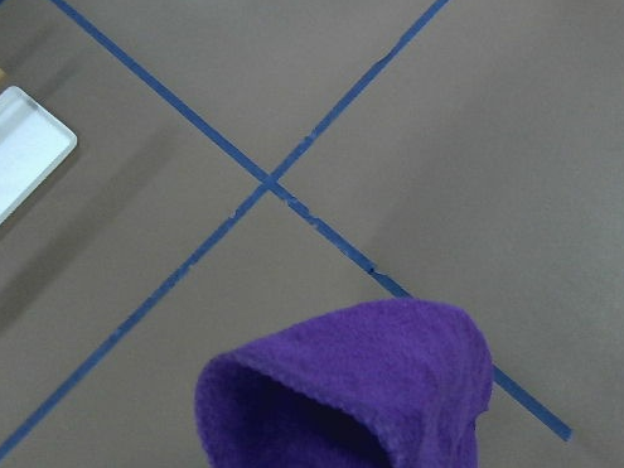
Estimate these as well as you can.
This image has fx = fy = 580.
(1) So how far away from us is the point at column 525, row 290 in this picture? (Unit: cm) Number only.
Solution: 47.4
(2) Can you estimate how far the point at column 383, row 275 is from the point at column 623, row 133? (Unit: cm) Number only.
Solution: 24.9
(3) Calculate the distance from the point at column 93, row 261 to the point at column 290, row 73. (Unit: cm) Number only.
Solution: 25.9
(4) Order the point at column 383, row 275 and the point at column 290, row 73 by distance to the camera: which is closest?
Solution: point at column 383, row 275
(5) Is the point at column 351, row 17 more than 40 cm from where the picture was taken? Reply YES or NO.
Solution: YES.
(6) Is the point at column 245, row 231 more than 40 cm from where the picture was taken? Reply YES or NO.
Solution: YES.
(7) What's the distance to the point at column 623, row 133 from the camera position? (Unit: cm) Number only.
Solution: 50.3
